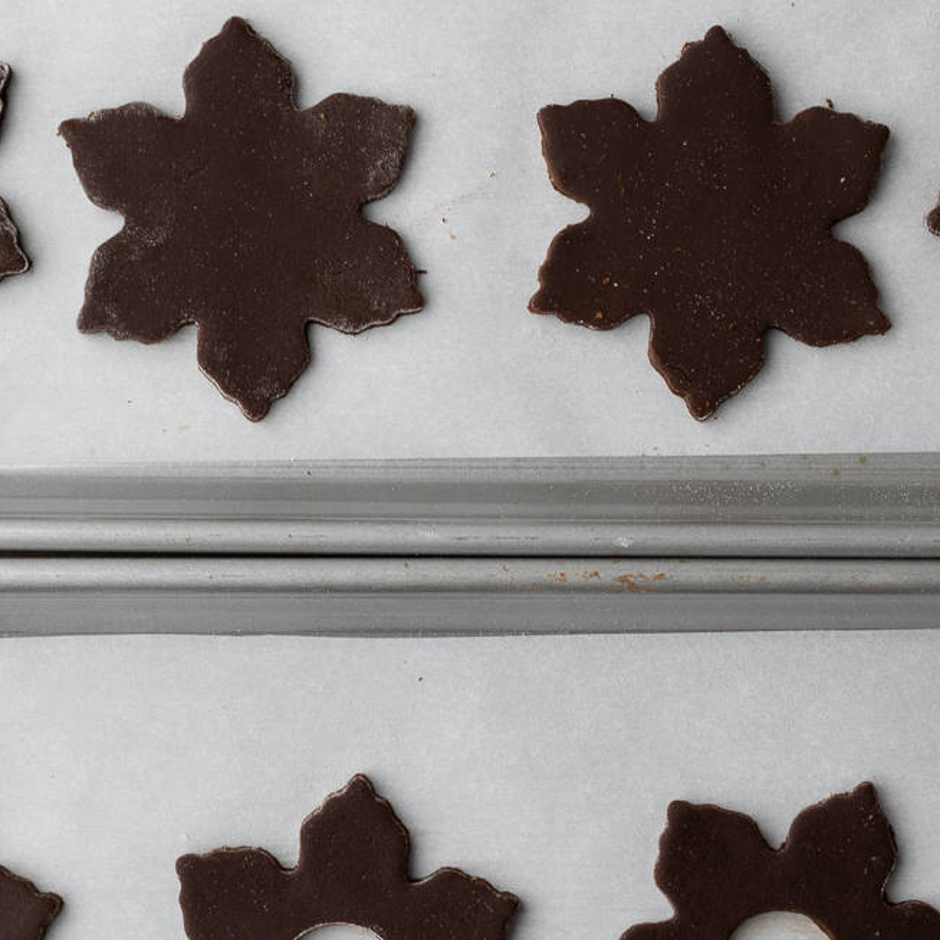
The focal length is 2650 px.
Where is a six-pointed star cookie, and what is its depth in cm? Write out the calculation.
Pixel: (246, 219)
Edges: (184, 74), (309, 358)
Size in the image = sqrt((309 - 184)^2 + (358 - 74)^2) = 310 px
Actual size ≈ 5.5 cm
Depth = focal length * actual size / size in the image = 2650 * 5.5 / 310 = 47.0 cm
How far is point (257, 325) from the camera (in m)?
0.467
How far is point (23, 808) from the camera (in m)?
0.474
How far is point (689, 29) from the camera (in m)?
0.468
